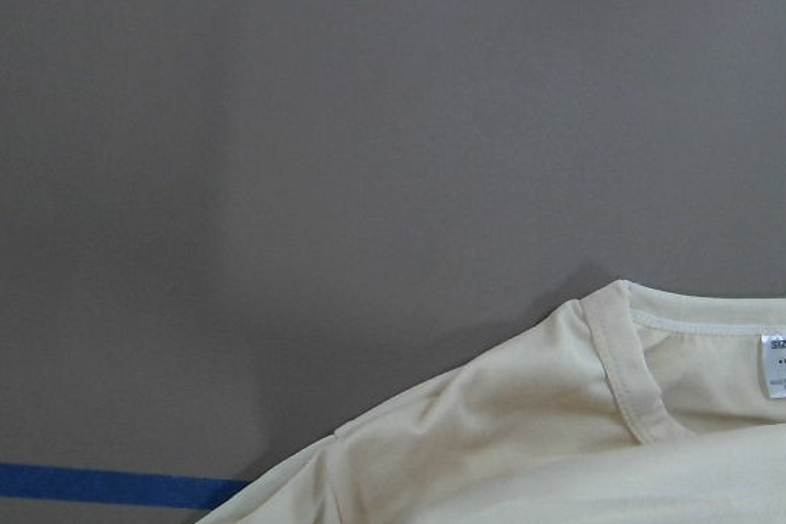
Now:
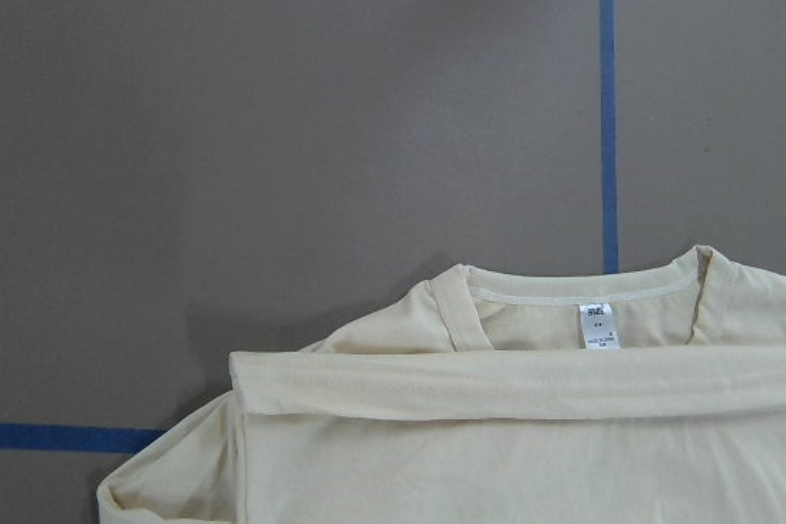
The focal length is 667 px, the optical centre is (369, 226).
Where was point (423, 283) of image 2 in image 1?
[572, 303]
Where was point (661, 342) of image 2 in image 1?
out of view
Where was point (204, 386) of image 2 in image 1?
[296, 428]
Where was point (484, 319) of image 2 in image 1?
[646, 351]
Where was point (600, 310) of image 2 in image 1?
out of view
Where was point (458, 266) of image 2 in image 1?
[617, 283]
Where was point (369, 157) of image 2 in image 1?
[507, 137]
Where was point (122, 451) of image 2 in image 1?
[193, 506]
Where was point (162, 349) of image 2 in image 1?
[245, 378]
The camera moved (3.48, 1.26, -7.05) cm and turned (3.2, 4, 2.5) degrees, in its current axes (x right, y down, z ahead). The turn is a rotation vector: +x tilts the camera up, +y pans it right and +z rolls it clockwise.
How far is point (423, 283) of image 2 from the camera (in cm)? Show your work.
In image 1: (572, 303)
Lens distortion: small
Without the rotation = (572, 303) rotated by (-3.2, -4, -2.5) degrees = (527, 331)
Parallax in x = 527 - 423 = 104 px
Pixels from centre = 527 - 369 = 158 px
Depth = (focal length * move right - pixels from centre * move ahead) / parallax = (667 * 3.48 - 158 * (-7.05)) / 104 = (2321.16 - (-1113.9)) / 104 = 3435.06 / 104 = 33.0 cm
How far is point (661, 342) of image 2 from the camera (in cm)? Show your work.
In image 1: out of view, so can't triangulate
Estimated depth: about 37.5 cm
